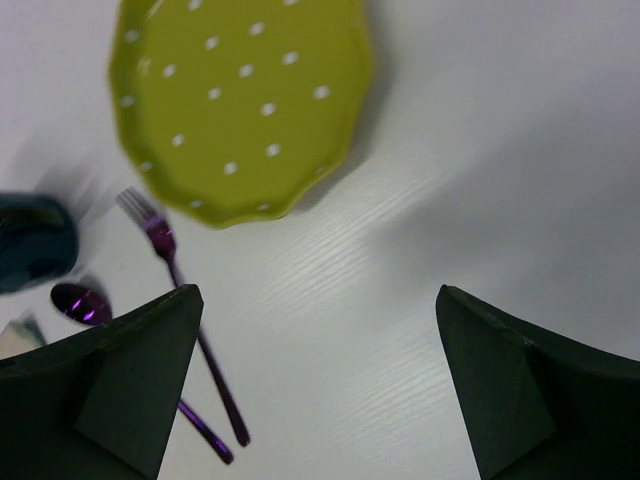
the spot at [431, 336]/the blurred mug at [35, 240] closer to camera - The spot at [431, 336]
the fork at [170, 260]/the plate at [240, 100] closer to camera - The plate
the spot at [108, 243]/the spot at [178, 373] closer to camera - The spot at [178, 373]
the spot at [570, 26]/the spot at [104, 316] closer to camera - The spot at [570, 26]
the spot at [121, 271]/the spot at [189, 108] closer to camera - The spot at [189, 108]
